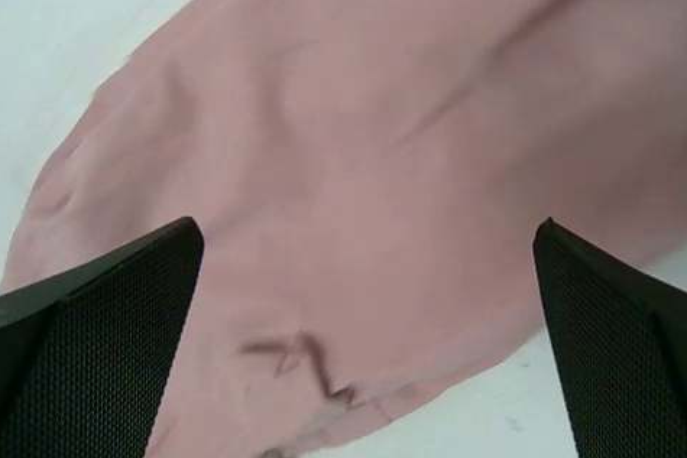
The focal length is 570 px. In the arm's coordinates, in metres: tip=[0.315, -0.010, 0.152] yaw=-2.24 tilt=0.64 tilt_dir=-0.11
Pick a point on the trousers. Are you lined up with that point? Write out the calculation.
Trousers: pixel (418, 101)
Where the gripper would land if it went straight down: (470, 123)
Offset right in the picture ≈ -0.024 m
Offset up in the picture ≈ 0.008 m
Picture right, in the arm's axes = (cos(yaw), sin(yaw)) = (cos(-2.24), sin(-2.24)) = (-0.620, -0.784)
Picture up, in the arm's axes = (-sin(yaw), cos(yaw)) = (0.784, -0.620)
Move = offset right × picture right + offset up × picture up = -0.024 × (-0.620, -0.784) + 0.008 × (0.784, -0.620) = (0.021, 0.014) m
New position = tip + move = (0.315, -0.010) + (0.021, 0.014) = (0.336, 0.004) m
Length of the move = √(0.021² + 0.014²) = 0.025 m
Lined up (within 0.02 m)? 0.025 ≥ 0.02, so no
